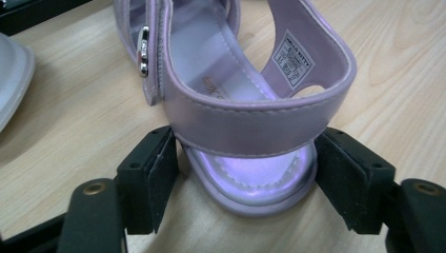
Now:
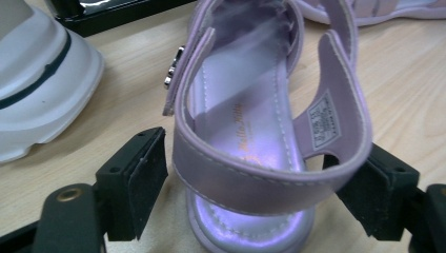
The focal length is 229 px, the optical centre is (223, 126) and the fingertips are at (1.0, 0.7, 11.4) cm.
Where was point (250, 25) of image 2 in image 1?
out of view
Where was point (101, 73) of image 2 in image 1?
[32, 70]
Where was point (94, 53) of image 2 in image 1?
[18, 49]
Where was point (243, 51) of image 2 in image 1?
[184, 26]
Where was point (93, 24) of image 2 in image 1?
[19, 19]
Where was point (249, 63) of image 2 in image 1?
[196, 36]
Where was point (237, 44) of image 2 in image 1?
[175, 20]
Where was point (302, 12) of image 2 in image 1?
out of view
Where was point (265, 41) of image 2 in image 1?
[203, 9]
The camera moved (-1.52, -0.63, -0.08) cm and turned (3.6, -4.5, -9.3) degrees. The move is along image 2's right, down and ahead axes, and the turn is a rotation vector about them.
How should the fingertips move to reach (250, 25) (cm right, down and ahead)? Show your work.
Same point in image 1: out of view, so can't triangulate
Estimated depth ~ 13.0 cm
Right of the camera = (x - centre x) * depth / focal length = (250 - 223) * 13.0 / 229 = 1.5 cm
Down from the camera = (y - centre y) * depth / focal length = (25 - 126) * 13.0 / 229 = -5.7 cm
From the fingertips = (right, down, depth) - fingertips = (1.5, -5.7, 13.0) - (1.0, 0.7, 11.4) = (0.5, -6.4, 1.6) cm
Between the fingers? no
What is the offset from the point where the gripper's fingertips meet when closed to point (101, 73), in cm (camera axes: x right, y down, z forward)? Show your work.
Same point in image 1: (32, 70)
Lens distortion: small
Corrected for the turn = (32, 70) rotated by (-3.6, 4.5, 9.3) degrees = (73, 61)
Parallax in x = 73 - 101 = -28 px
Pixels from centre = 73 - 223 = -150 px
Depth = (focal length * move right - pixels from centre * move ahead) / parallax = (229 * (-1.52) - (-150) * (-0.08)) / (-28) = (-348.08 - 12) / (-28) = -360.08 / (-28) = 12.9 cm
Right of the camera = (x - centre x) * depth / focal length = (101 - 223) * 12.9 / 229 = -6.9 cm
Down from the camera = (y - centre y) * depth / focal length = (73 - 126) * 12.9 / 229 = -3.0 cm
From the fingertips = (right, down, depth) - fingertips = (-6.9, -3.0, 12.9) - (1.0, 0.7, 11.4) = (-7.9, -3.7, 1.5) cm
Between the fingers? no
